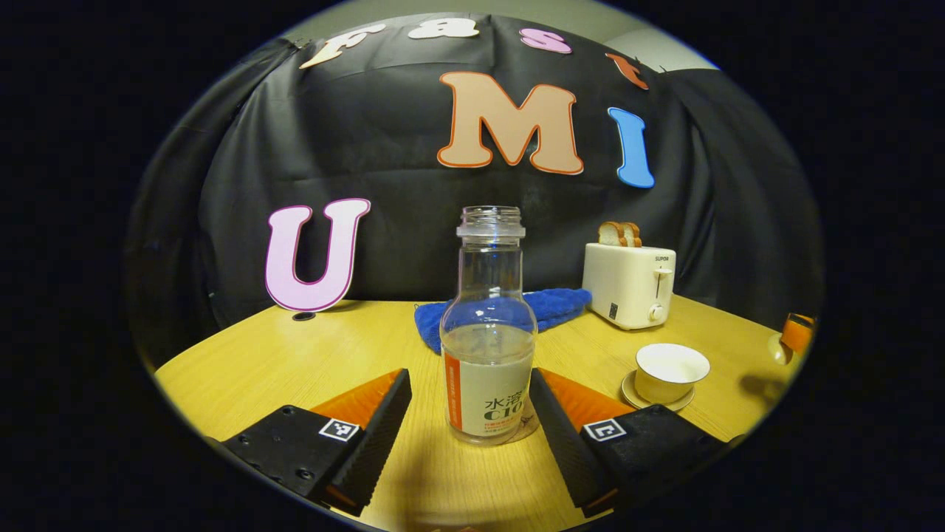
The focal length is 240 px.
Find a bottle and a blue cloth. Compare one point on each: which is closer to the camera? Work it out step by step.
Bottle: pixel (487, 322), depth ≈ 12.2 cm
Blue cloth: pixel (556, 304), depth ≈ 41.1 cm
Compare the depths: 12.2 < 41.1
Closer: bottle
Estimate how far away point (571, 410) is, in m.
0.089
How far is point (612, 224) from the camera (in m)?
0.399
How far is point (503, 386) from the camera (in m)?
0.120
